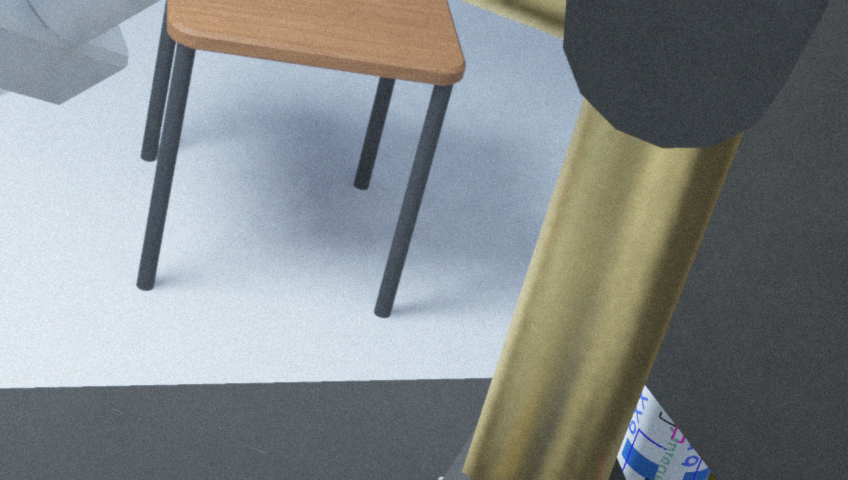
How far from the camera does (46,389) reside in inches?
42.74

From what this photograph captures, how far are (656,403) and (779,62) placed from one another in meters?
0.42

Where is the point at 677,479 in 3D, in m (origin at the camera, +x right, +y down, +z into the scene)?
(0.158, 0.149, 1.053)

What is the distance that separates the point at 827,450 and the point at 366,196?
2.19 m

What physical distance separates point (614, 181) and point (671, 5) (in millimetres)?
92

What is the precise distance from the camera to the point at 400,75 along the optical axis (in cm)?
245.1

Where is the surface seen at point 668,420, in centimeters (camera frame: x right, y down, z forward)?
(14.9, 11.0, 103.3)

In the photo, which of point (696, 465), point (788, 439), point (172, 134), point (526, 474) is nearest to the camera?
point (526, 474)

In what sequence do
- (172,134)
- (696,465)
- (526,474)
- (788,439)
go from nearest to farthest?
(526,474) < (788,439) < (696,465) < (172,134)

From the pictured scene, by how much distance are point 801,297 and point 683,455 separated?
8.62 inches

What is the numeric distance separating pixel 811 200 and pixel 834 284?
0.04m

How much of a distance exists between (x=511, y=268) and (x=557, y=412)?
2135 mm

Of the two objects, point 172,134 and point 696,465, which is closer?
point 696,465

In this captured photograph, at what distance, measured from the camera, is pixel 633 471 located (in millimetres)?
1063

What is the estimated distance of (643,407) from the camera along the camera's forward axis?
1.05 meters

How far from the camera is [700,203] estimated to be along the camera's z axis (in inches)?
28.62

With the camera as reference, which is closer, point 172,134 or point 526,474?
point 526,474

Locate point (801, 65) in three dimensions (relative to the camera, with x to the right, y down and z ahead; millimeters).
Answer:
(188, -87, 843)

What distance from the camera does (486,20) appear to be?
3730 mm

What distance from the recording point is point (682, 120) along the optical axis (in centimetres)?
67.9

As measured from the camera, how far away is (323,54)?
241.8cm

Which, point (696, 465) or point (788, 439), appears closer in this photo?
point (788, 439)

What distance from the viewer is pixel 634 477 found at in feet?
3.49
